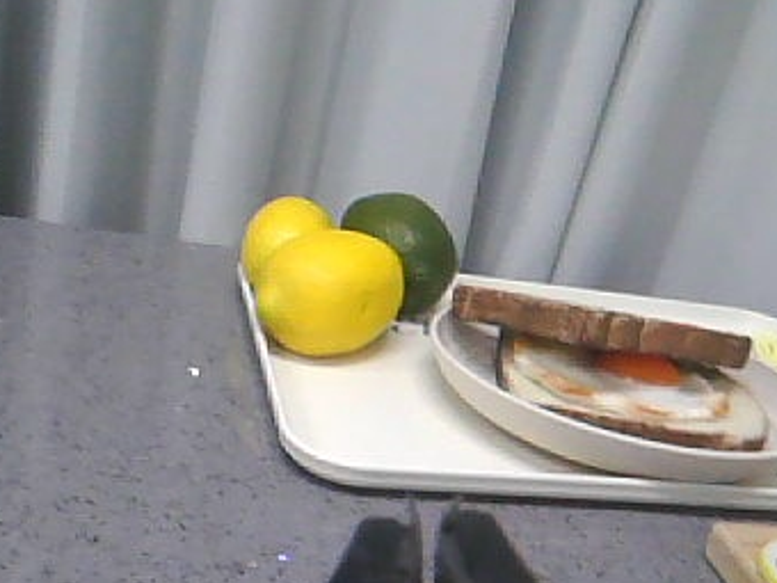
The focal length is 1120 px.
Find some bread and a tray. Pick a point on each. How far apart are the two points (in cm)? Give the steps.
Bread: pixel (563, 321), depth ≈ 51.0 cm
Tray: pixel (373, 417), depth ≈ 51.3 cm
Gap across the image ≈ 9.7 cm
Depth gap = 51.3 - 51.0 = 0.3 cm
Straight-line distance = √(gap across the image² + depth gap²) = √(9.7² + 0.3²) = 9.7 cm
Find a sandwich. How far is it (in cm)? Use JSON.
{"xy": [618, 371], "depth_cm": 54.4}
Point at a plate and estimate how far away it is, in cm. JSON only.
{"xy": [700, 469], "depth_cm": 48.0}
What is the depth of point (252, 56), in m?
0.683
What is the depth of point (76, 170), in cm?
70.7
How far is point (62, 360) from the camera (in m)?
0.508
